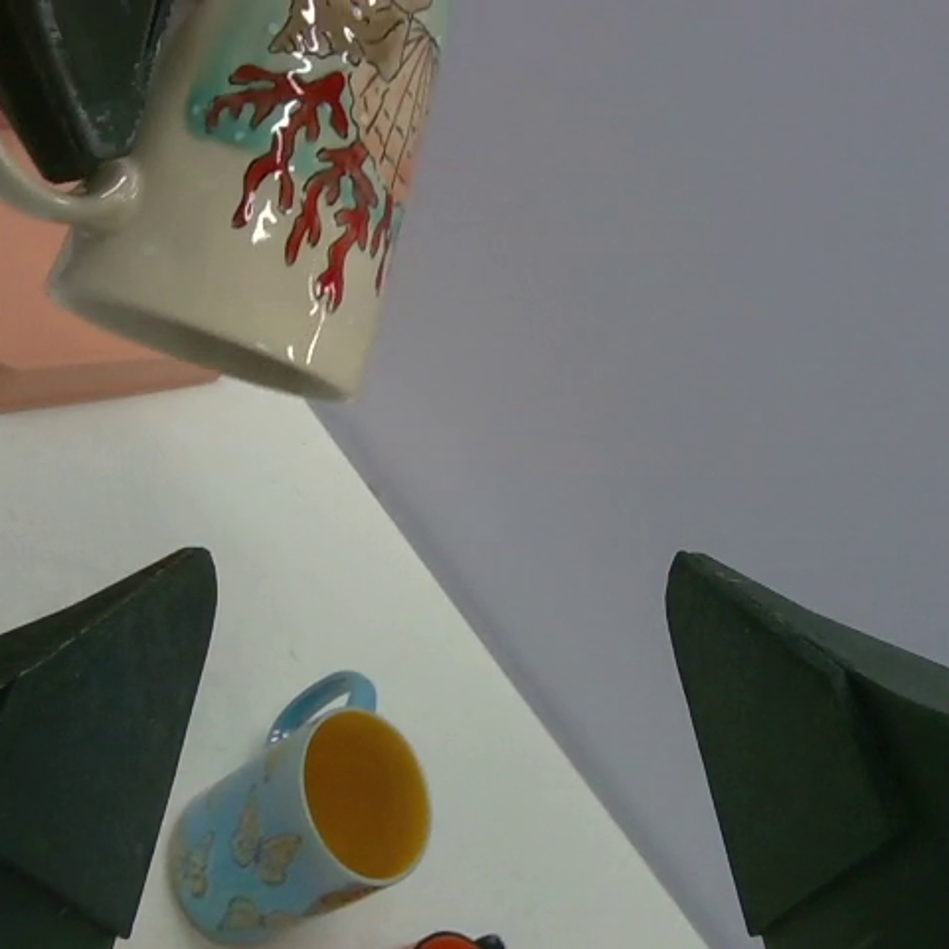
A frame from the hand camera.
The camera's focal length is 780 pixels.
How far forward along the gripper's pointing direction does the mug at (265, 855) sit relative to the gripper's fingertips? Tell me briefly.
12 mm more.
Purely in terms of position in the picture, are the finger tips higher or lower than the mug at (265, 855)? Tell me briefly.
In the picture, the finger tips appear higher than the mug at (265, 855).
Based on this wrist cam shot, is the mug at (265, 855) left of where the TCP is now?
Yes.
